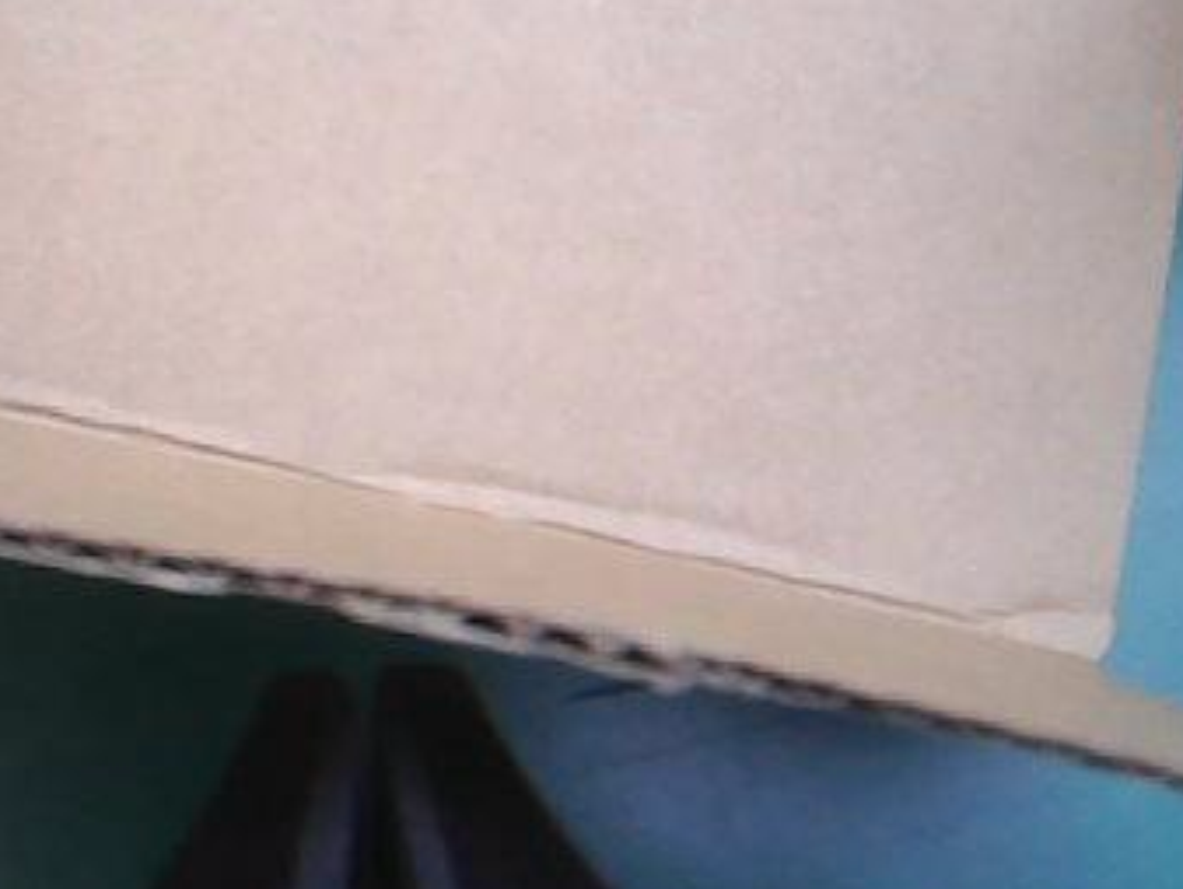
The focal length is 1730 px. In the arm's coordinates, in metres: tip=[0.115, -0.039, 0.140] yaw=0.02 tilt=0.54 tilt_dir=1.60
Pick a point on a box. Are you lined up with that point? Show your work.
Box: pixel (411, 113)
Going straight down, the gripper lands at: (365, 746)
Offset right in the image ≈ 0.007 m
Offset up in the image ≈ 0.073 m
Image right, in the arm's axes = (cos(yaw), sin(yaw)) = (cos(0.02), sin(0.02)) = (1.000, 0.020)
Image up, in the arm's axes = (-sin(yaw), cos(yaw)) = (-0.020, 1.000)
Move = offset right × image right + offset up × image up = 0.007 × (1.000, 0.020) + 0.073 × (-0.020, 1.000) = (0.006, 0.073) m
New position = tip + move = (0.115, -0.039) + (0.006, 0.073) = (0.121, 0.034) m
Distance to move = √(0.006² + 0.073²) = 0.073 m
Lined up (within 0.02 m)? 0.073 ≥ 0.02, so no
